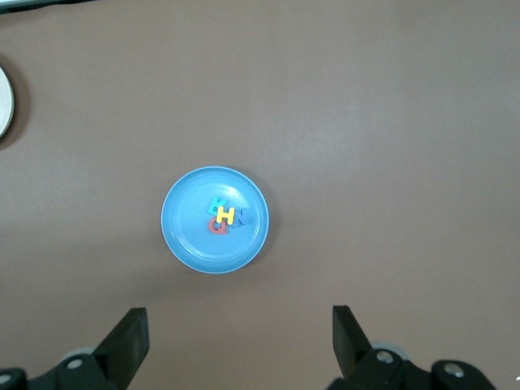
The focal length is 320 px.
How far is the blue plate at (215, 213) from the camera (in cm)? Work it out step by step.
Physical size ~ 19.7 cm
Opposite edges: (215, 166), (215, 273)
Size in the image = 273 - 166 = 107 px
Distance = focal length * physical size / size in the image = 320 * 19.7 / 107 = 58.9 cm
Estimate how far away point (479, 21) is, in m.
0.56
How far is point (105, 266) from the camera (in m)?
0.61
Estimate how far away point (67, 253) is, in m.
0.61
